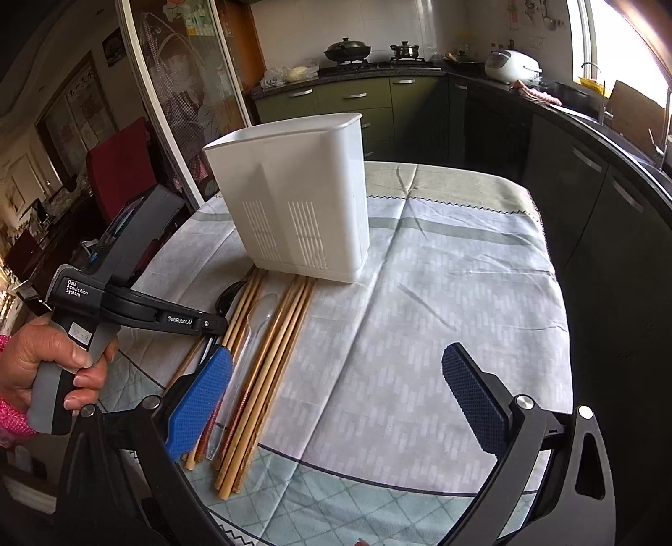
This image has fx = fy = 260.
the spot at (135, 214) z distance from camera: 133 mm.
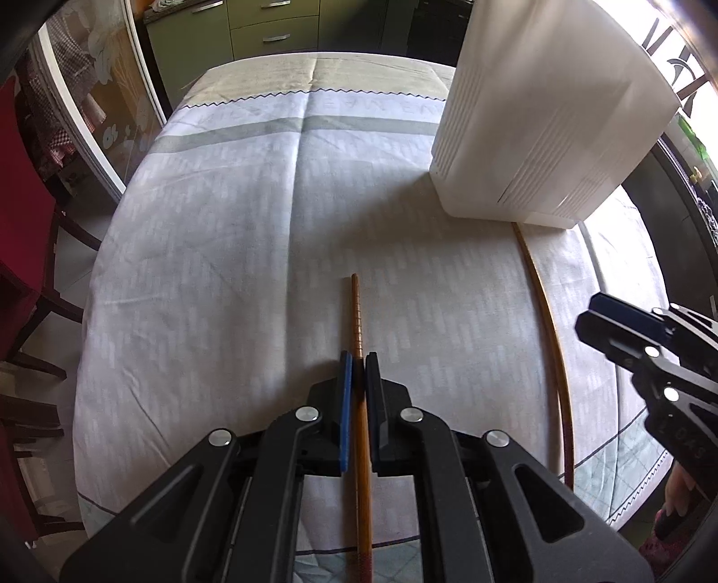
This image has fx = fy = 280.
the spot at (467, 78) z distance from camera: 100 mm.
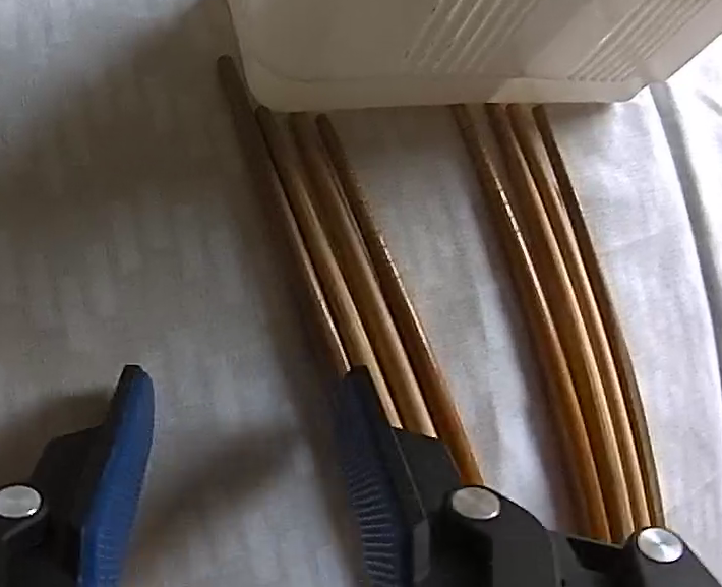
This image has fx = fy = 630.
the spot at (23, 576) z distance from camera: 64 mm.
